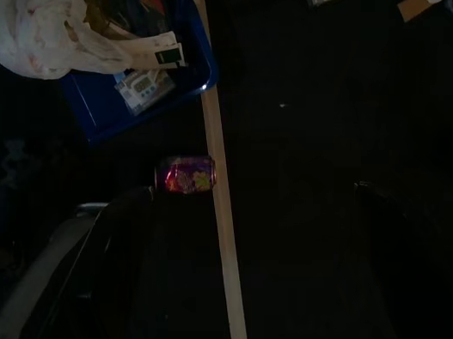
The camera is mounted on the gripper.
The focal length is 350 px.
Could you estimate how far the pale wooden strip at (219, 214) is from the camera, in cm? Approx. 57.8 cm.
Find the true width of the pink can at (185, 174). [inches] Approx. 2.3 in.
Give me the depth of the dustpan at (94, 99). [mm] Approx. 532 mm.
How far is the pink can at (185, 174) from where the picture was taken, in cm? Approx. 52.3 cm.
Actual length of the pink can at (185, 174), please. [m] Approx. 0.093 m.
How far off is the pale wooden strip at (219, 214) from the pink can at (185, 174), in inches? Approx. 4.1 in.
